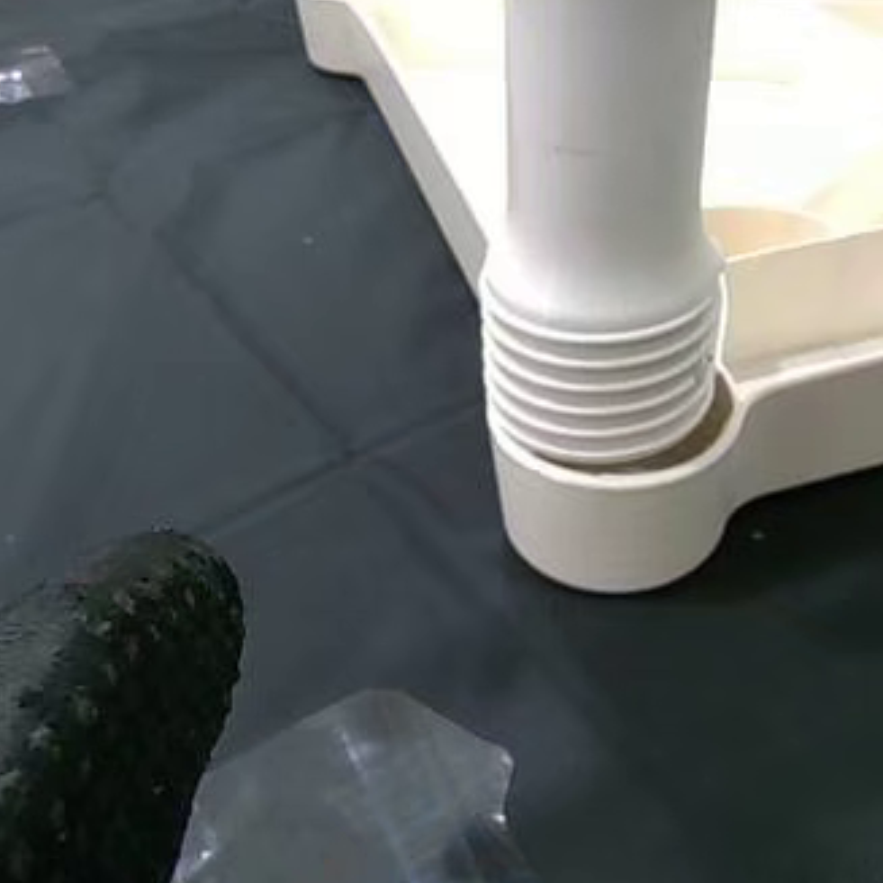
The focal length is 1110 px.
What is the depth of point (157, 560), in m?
0.090
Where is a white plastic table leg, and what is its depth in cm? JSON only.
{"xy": [600, 295], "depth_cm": 20.6}
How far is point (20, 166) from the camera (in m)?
0.438
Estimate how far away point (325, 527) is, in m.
0.273
